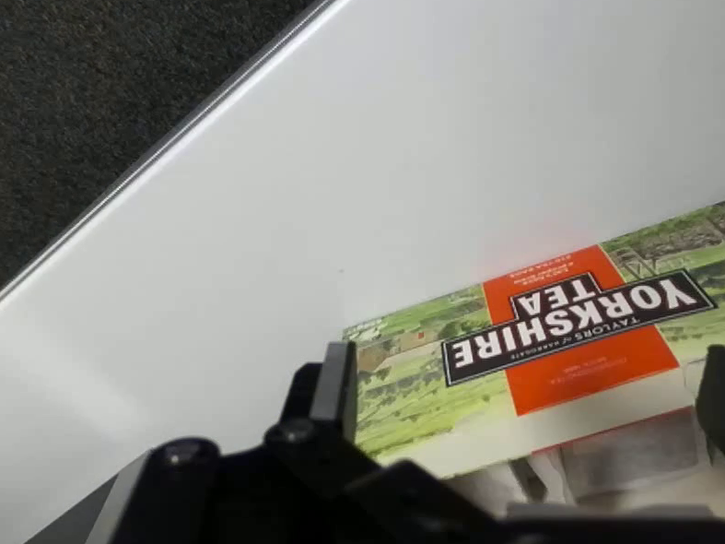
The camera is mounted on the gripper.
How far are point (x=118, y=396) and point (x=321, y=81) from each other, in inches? 9.2 inches
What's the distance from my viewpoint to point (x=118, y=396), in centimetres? 42.3 centimetres
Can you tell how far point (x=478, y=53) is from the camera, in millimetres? 319 millimetres
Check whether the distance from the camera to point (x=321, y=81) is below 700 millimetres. yes
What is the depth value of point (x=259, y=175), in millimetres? 350 millimetres
